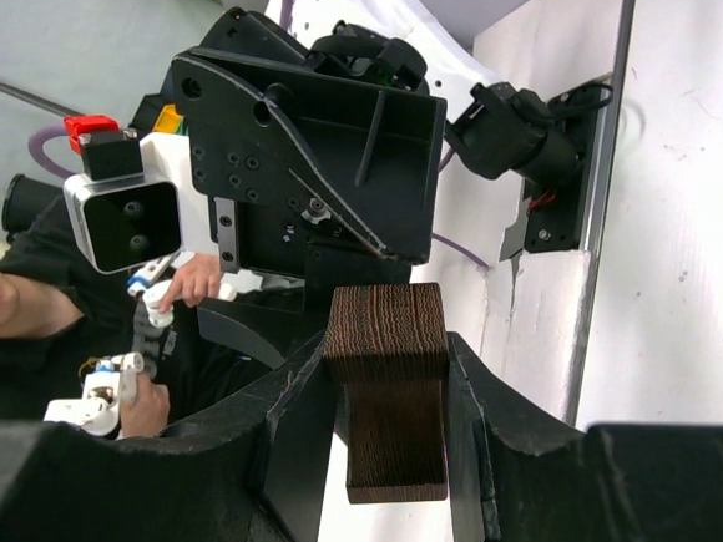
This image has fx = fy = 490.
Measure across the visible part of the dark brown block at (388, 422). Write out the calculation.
Physical span ≈ 6.2 cm
Edge pixels: (383, 285), (392, 500)
Apparent span = √((392 − 383)² + (500 − 285)²) = 215 px
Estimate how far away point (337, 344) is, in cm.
11.9
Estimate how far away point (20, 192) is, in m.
1.272
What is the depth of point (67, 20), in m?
1.805
